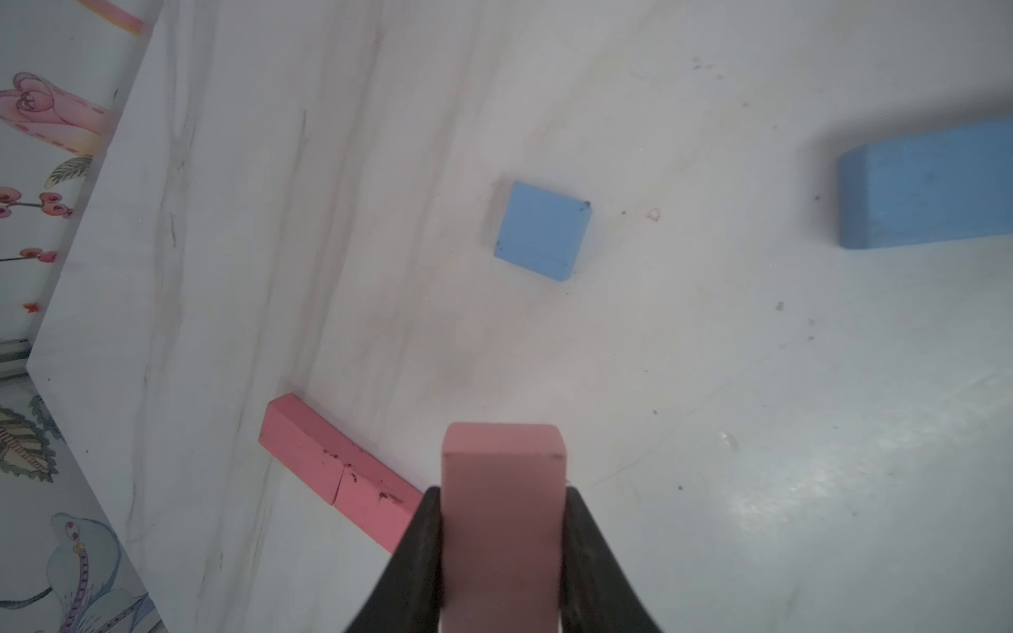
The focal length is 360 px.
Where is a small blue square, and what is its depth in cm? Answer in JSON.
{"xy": [542, 231], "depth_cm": 13.5}
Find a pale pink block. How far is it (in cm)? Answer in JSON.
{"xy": [503, 526], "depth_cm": 7.8}
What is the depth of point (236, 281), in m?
0.219
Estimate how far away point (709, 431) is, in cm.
13.7
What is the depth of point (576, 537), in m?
0.075
